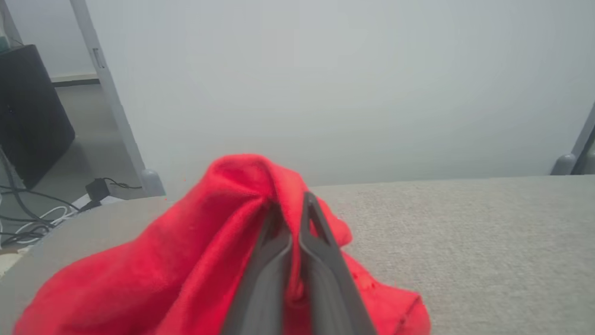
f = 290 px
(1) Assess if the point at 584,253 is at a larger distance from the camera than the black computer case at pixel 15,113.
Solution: No
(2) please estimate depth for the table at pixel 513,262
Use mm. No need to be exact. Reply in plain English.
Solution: The distance from the camera to the table at pixel 513,262 is 230 mm.
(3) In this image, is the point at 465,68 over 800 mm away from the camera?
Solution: No
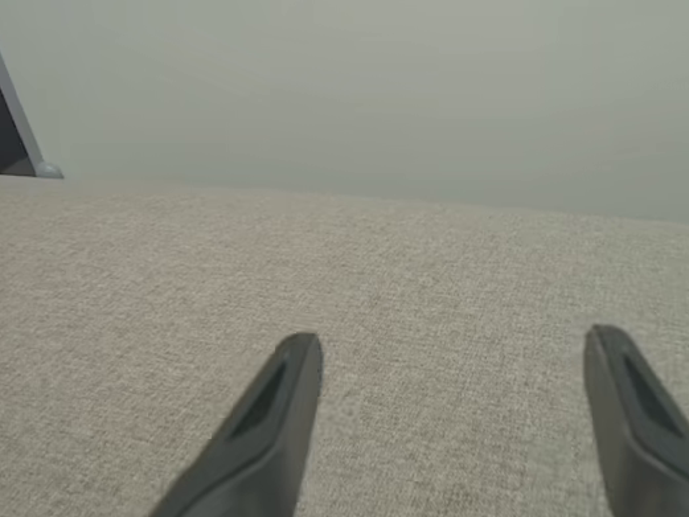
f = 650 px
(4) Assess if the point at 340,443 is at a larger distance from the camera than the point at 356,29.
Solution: No
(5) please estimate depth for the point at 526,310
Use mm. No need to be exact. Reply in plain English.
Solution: The distance from the camera to the point at 526,310 is 251 mm.
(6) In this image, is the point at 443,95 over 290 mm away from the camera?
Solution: Yes
